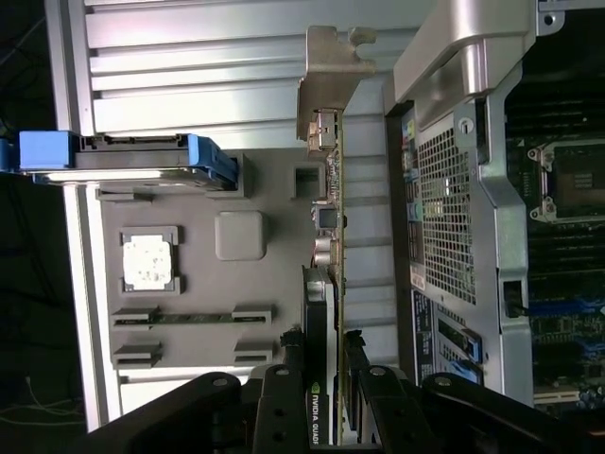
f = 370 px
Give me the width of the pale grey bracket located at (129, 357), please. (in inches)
0.9 in
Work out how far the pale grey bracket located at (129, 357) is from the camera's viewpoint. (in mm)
336 mm
